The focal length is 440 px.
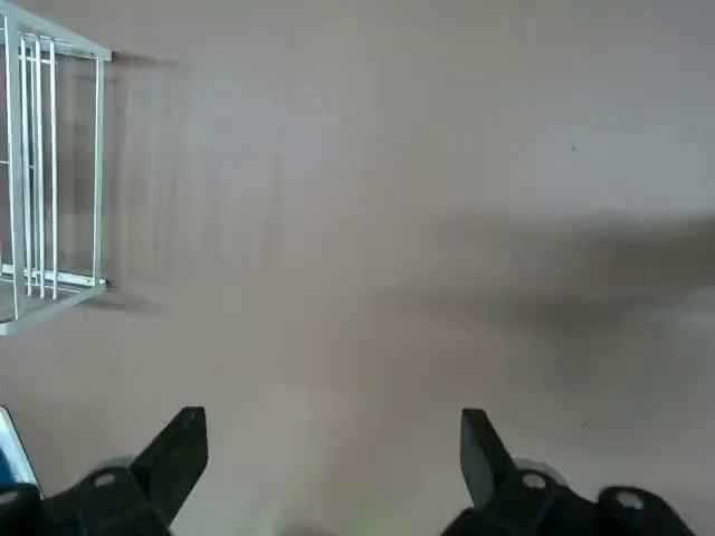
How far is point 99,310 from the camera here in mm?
619

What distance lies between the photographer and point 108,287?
61.1 cm

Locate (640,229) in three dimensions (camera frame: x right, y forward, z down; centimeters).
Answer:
(37.2, 56.9, -5.9)

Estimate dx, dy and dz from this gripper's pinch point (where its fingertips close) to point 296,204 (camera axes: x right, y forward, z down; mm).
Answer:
(-75, 420, -142)

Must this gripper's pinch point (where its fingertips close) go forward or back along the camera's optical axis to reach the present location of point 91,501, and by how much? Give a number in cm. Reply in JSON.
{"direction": "back", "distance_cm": 6.7}

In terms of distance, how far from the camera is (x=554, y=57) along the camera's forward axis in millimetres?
526

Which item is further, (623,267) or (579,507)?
(623,267)

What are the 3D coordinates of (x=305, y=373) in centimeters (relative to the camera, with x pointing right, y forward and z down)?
(-7.8, 63.0, 14.5)

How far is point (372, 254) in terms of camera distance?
1.929 ft

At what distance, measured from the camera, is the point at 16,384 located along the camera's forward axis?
650mm

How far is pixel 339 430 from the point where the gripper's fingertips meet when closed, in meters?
0.53

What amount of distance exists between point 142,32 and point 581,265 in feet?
2.10

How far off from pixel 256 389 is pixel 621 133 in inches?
23.74

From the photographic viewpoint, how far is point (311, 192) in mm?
572

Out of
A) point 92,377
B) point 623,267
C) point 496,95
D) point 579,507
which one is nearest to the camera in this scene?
point 579,507

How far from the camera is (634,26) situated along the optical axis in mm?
515

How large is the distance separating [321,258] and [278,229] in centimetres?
6.9

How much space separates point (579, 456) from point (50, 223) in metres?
0.83

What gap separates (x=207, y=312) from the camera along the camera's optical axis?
614 mm

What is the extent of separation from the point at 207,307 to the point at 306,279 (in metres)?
0.15

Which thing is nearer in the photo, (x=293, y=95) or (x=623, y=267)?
(x=293, y=95)

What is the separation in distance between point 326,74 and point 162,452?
52.0 centimetres

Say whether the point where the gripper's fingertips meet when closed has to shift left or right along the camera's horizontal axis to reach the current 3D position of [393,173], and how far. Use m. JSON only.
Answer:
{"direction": "right", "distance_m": 0.053}

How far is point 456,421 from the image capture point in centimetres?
64.0

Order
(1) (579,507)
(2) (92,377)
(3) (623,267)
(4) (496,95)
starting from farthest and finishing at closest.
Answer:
1. (2) (92,377)
2. (3) (623,267)
3. (4) (496,95)
4. (1) (579,507)

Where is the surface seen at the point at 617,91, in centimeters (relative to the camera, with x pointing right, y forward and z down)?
(31.9, 53.2, -22.7)

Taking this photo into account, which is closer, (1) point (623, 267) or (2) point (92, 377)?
(1) point (623, 267)
